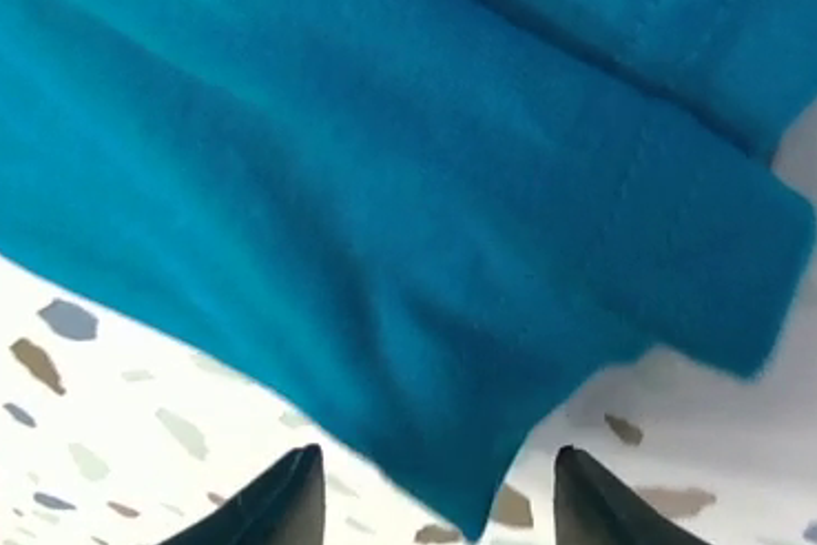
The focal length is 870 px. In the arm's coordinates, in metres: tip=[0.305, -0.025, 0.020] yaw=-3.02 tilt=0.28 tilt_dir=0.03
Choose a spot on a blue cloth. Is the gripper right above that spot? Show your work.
Blue cloth: pixel (326, 96)
Where the gripper would land: (436, 464)
Offset right in the image: about -0.016 m
Offset up in the image: about 0.063 m
Image right, in the arm's axes = (cos(yaw), sin(yaw)) = (cos(-3.02), sin(-3.02)) = (-0.993, -0.121)
Image up, in the arm's axes = (-sin(yaw), cos(yaw)) = (0.121, -0.993)
Move = offset right * image right + offset up * image up = -0.016 * (-0.993, -0.121) + 0.063 * (0.121, -0.993) = (0.024, -0.061) m
Target = tip + move = (0.305, -0.025) + (0.024, -0.061) = (0.329, -0.086) m
Distance to move = sqrt(0.024^2 + (-0.061)^2) = 0.066 m
Lined up (within 0.02 m)? 0.066 >= 0.02, so no
